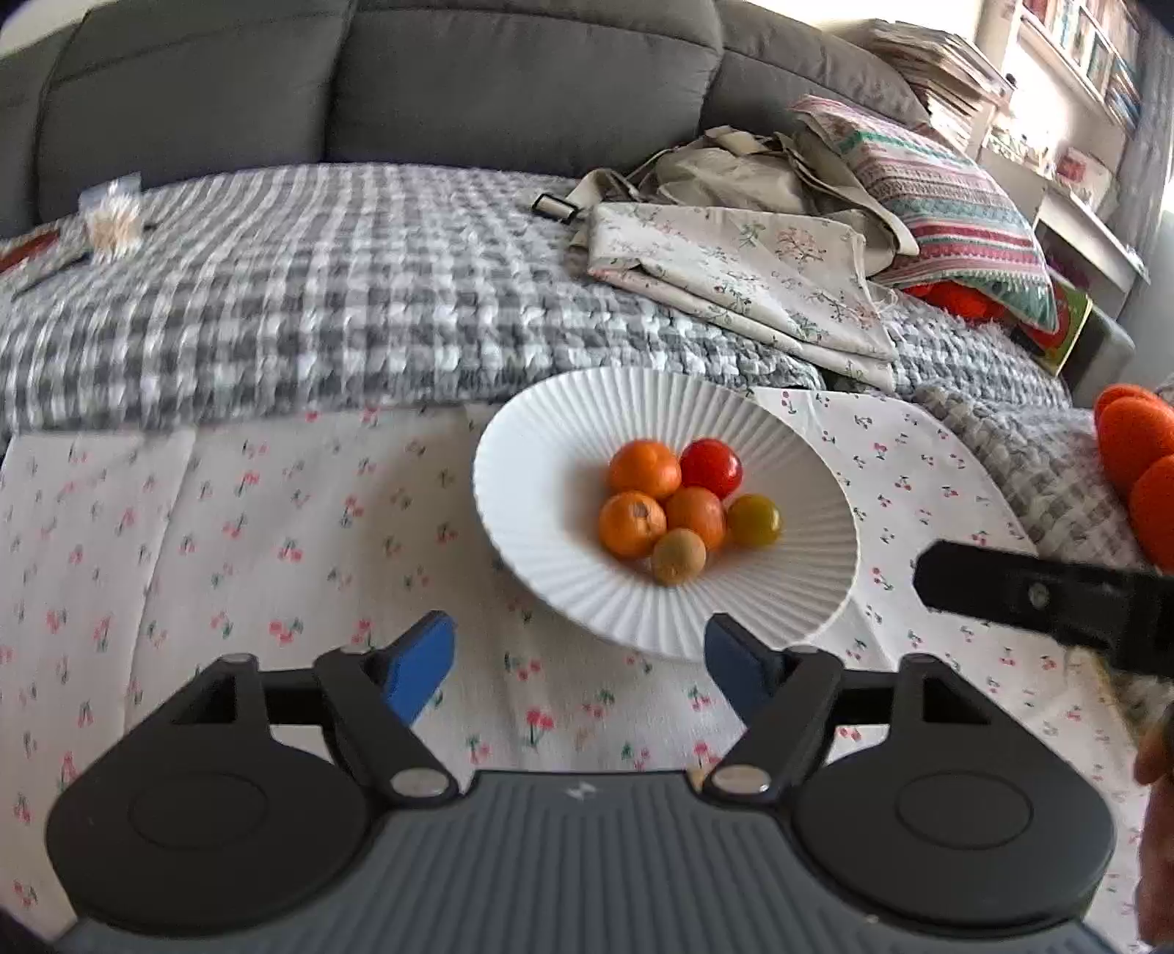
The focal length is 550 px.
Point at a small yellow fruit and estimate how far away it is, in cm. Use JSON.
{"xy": [679, 555], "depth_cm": 26.8}
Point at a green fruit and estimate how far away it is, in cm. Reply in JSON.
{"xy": [752, 518], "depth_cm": 29.0}
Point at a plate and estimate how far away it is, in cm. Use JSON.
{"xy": [540, 468], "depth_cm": 30.8}
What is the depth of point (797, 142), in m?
0.649
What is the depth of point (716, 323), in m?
0.432
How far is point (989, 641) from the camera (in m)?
0.285
